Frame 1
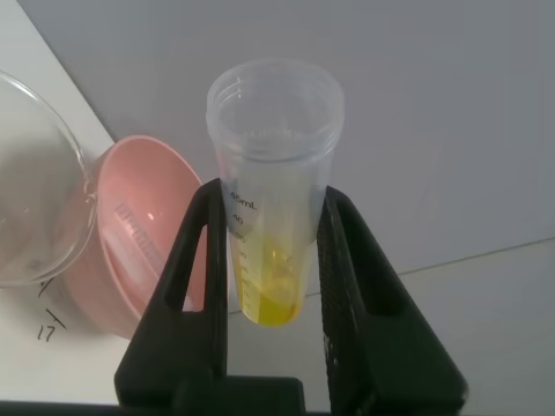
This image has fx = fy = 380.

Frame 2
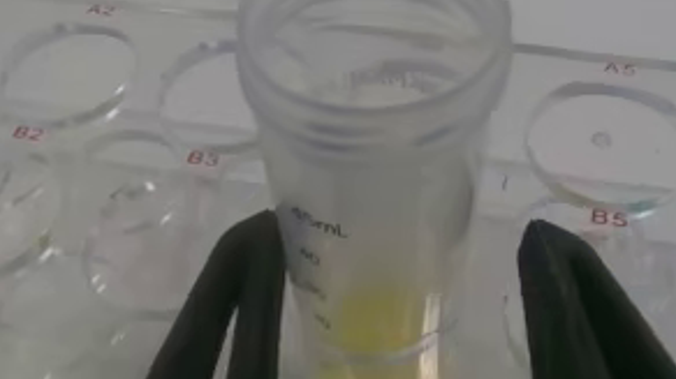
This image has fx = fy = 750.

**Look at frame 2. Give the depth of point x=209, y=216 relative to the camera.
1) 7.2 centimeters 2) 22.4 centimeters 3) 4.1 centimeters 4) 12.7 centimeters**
2

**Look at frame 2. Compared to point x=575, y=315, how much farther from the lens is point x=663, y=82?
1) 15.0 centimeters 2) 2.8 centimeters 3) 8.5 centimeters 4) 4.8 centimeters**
1

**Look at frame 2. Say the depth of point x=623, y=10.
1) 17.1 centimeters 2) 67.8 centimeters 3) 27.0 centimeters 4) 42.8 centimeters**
3

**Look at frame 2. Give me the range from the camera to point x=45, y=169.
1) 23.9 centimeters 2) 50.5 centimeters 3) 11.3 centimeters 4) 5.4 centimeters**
1

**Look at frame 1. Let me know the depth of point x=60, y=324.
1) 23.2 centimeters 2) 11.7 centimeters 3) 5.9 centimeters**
1

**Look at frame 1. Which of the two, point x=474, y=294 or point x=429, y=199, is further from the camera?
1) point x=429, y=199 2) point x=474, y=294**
2

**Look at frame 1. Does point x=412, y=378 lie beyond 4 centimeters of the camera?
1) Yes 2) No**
1

